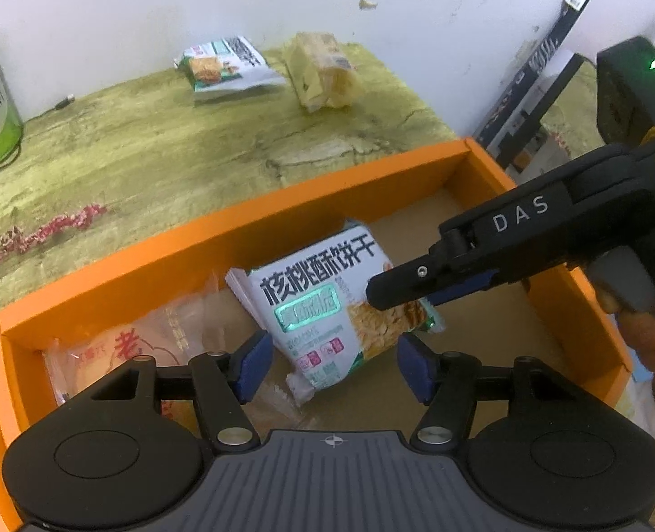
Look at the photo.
Distance of the biscuit packet at (330, 305) from the lens?
183mm
How distant is the orange box at (123, 274) from the biscuit packet at (330, 305)?
113mm
Find the distance between the surface at (292, 324) and the camera.
175mm
From where this photo was taken, how far away is the orange box at (123, 274)?
153mm
Check whether the surface at (178, 342) lies at a greater depth than the surface at (615, 349).
nope
